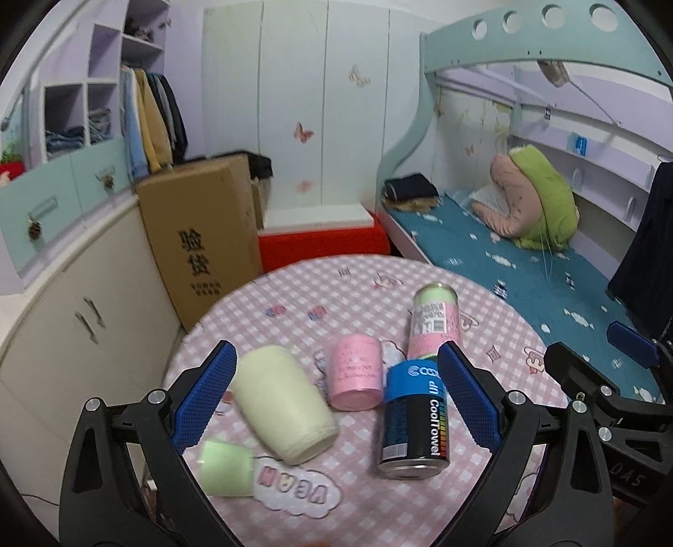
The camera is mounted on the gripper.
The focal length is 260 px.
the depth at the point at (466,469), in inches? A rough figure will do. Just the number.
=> 7
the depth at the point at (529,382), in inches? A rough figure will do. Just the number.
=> 10
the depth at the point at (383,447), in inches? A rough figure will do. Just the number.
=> 7
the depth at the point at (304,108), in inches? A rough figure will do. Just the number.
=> 53
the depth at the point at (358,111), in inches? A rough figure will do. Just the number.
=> 55
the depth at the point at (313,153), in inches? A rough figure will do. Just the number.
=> 59
